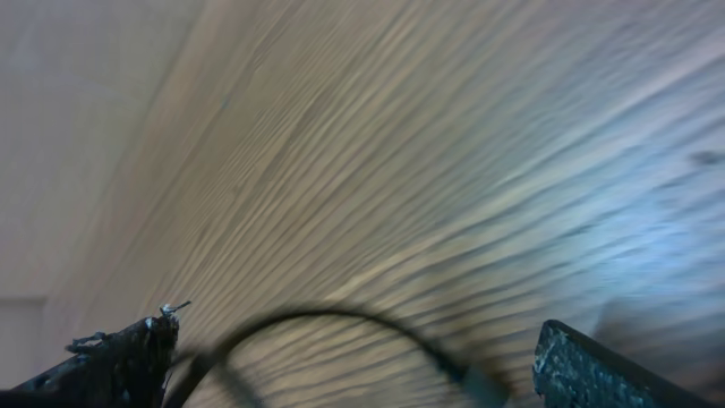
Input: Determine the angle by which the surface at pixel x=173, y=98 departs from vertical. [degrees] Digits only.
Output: 90
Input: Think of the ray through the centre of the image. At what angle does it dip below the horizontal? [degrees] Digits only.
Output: 47
